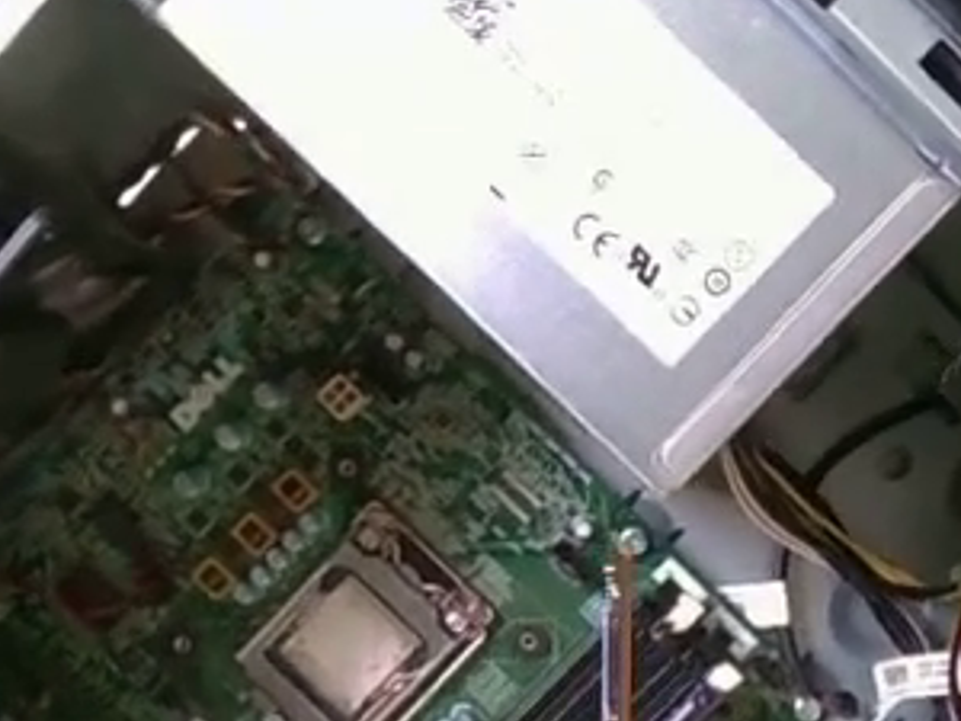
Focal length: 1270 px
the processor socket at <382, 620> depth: 37.8 centimeters
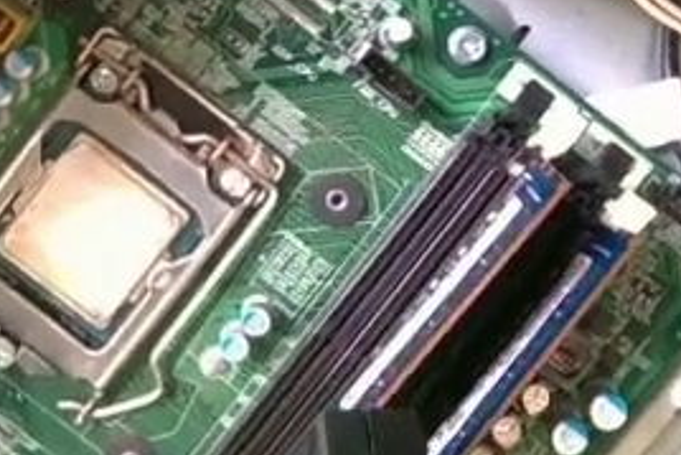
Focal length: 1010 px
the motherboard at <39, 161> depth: 21.7 centimeters
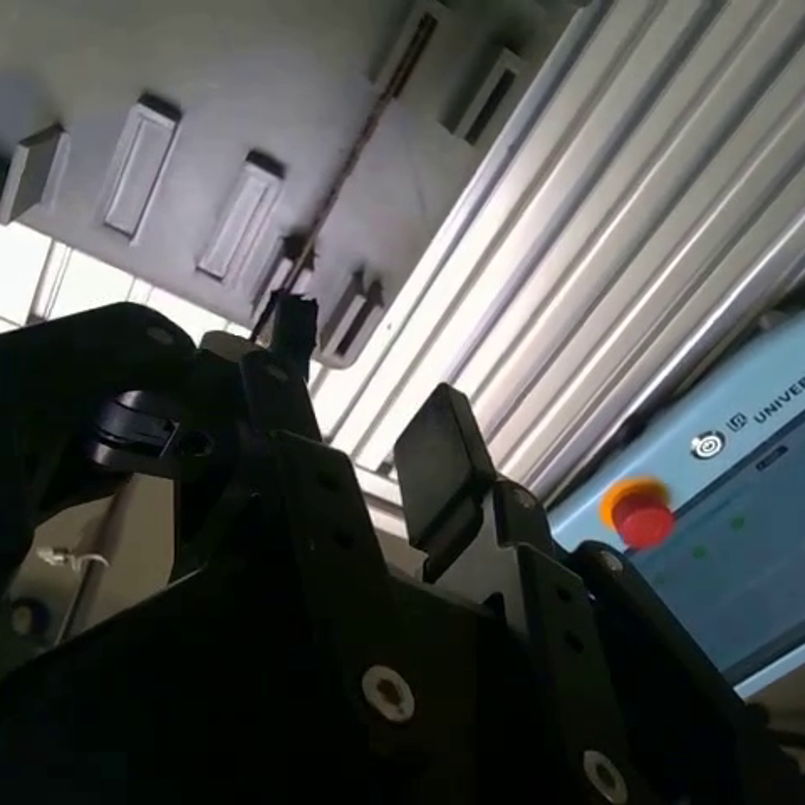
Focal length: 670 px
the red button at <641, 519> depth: 33.8 centimeters
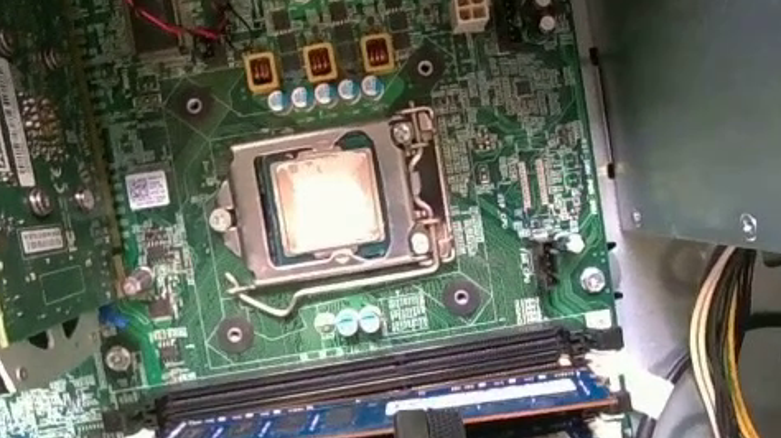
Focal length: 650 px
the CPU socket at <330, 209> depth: 20.6 centimeters
